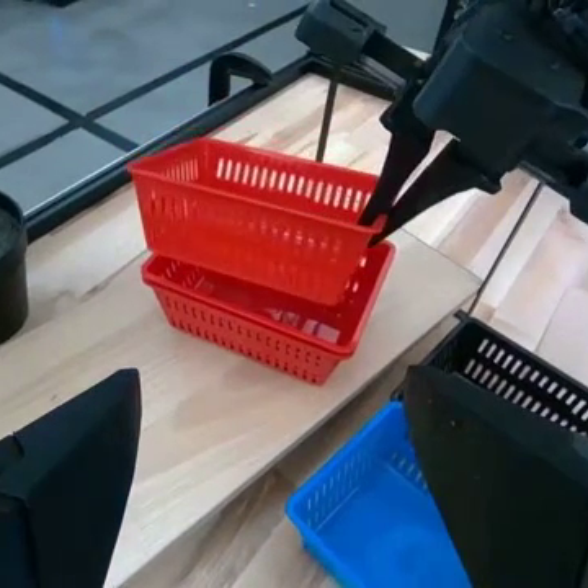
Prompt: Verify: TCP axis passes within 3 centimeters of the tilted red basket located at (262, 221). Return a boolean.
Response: True

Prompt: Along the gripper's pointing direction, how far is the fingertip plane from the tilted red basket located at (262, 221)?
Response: Roughly 22.0 centimeters.

